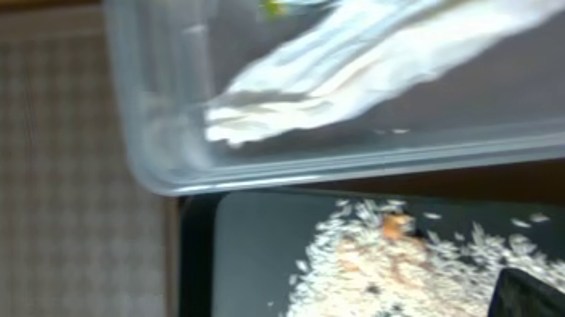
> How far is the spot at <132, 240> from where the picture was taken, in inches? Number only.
12.7
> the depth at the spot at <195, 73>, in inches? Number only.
12.1
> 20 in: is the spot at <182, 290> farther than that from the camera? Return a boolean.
false
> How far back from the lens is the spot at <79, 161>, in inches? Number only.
12.8
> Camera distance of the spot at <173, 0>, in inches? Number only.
11.9
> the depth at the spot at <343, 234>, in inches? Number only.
12.0
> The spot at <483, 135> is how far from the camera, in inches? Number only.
11.4
